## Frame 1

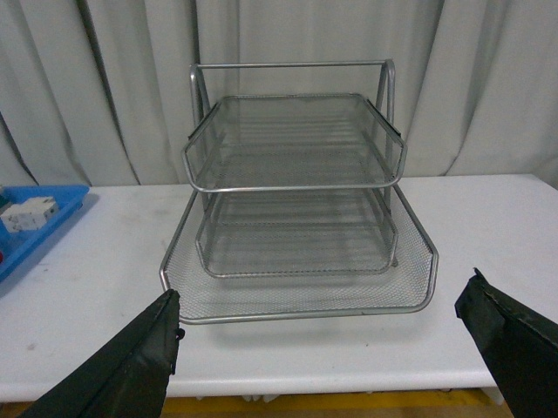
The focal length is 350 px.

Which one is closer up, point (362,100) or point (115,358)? point (115,358)
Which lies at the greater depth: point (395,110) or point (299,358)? point (395,110)
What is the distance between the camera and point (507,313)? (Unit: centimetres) 8.1 cm
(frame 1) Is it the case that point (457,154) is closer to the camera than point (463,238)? no
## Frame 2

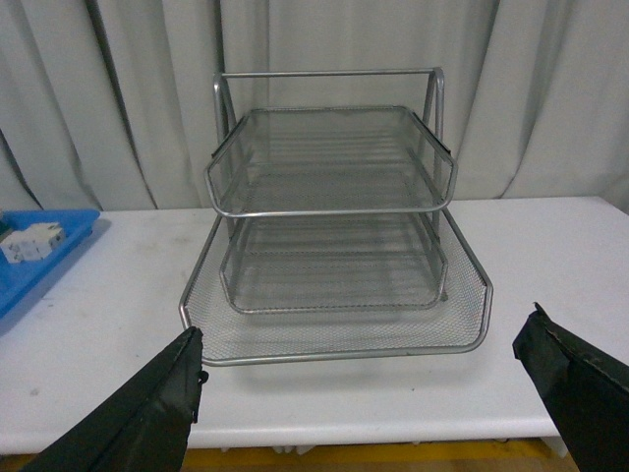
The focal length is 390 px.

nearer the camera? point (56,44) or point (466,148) point (56,44)
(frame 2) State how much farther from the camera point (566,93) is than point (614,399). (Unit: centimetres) 54.2 cm
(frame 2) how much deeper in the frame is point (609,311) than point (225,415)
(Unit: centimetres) 11.3 cm
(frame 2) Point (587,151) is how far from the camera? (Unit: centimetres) 67.6 cm
